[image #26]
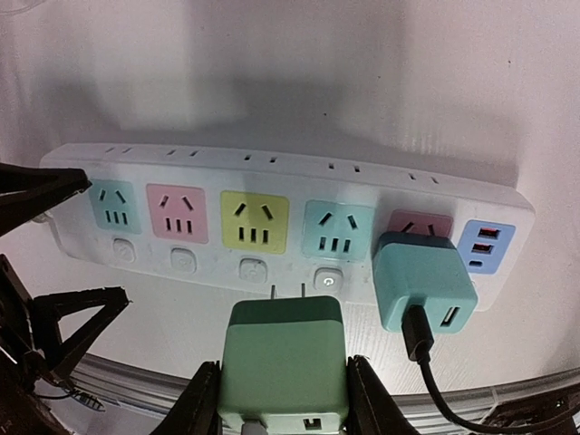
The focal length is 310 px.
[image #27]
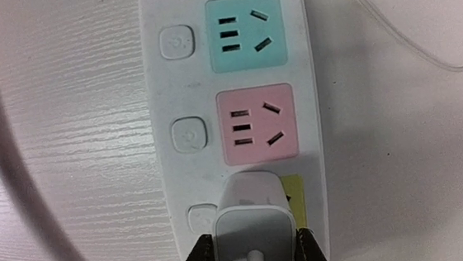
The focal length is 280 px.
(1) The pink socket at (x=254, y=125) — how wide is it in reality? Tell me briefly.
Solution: Approximately 3.2 cm.
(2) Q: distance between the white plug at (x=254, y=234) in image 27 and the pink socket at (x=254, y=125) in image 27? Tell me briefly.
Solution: Just about 4.7 cm.
